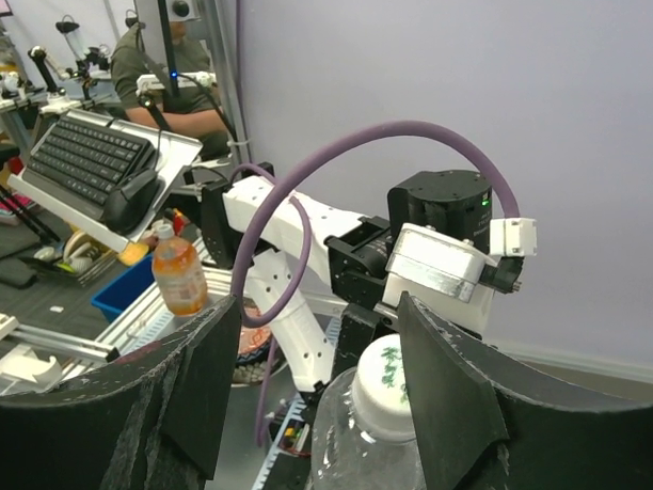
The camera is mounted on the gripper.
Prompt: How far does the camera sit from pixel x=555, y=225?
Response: 67.2 cm.

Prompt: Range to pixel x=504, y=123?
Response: 61.6 cm.

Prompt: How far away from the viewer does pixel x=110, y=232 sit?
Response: 59.5 cm.

